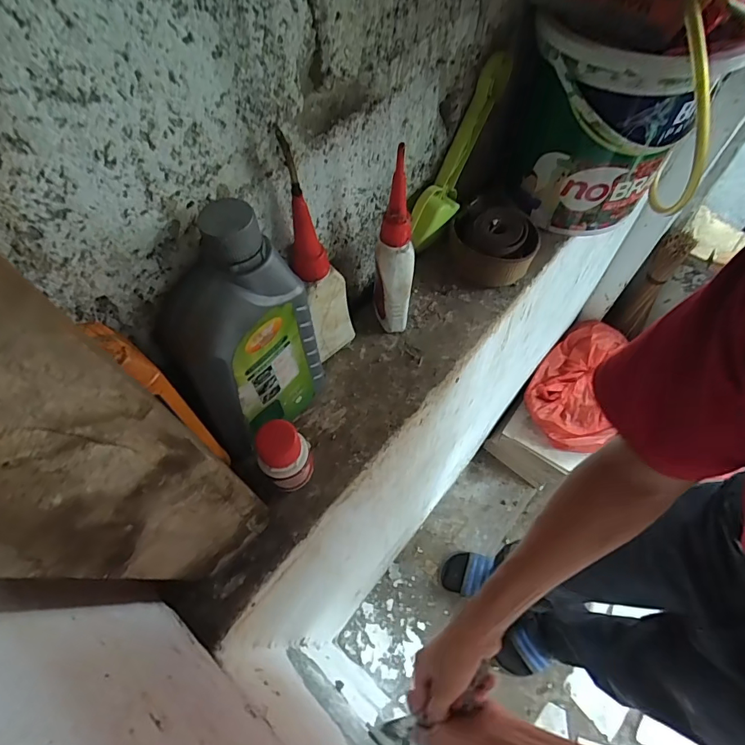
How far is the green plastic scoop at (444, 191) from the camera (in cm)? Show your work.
Edge pixels: (511, 57), (414, 250)
Actual span ≈ 23.2 cm
Span in pixels = √((511 - 414)² + (250 - 57)²) = 216 px
Focal length ≈ 450 px
Distance = focal length × actual span / span in pixels = 450 × 23.2 / 216 = 48.3 cm
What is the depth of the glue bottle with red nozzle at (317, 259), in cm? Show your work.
Edge pixels: (275, 127), (345, 345)
Actual span ≈ 18.9 cm
Span in pixels = √((345 - 275)² + (345 - 127)²) = 229 px
Distance = focal length × actual span / span in pixels = 450 × 18.9 / 229 = 37.1 cm
